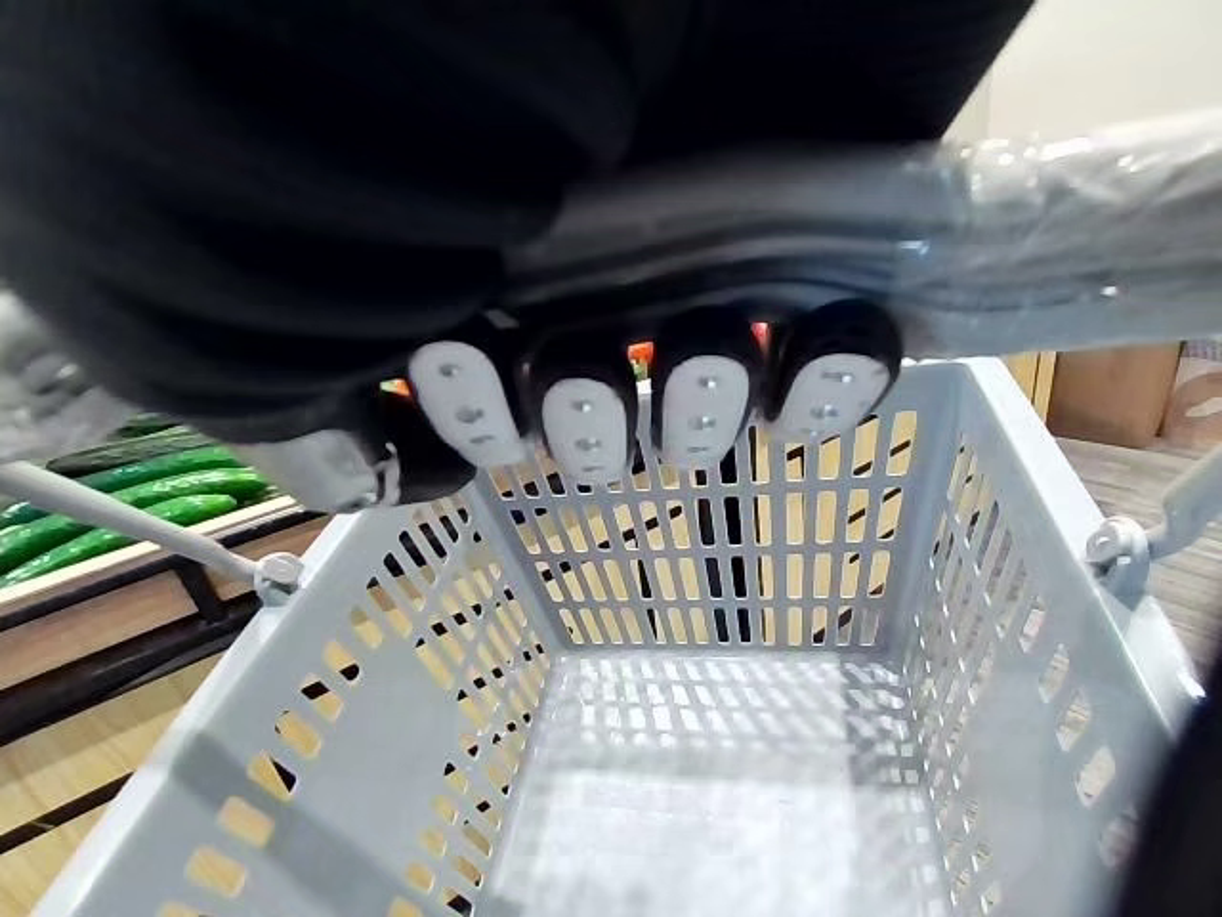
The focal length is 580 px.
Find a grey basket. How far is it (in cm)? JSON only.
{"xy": [829, 679], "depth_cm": 33.4}
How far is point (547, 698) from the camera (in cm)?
36.7
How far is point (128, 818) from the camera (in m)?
0.129
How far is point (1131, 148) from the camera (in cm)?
6.0
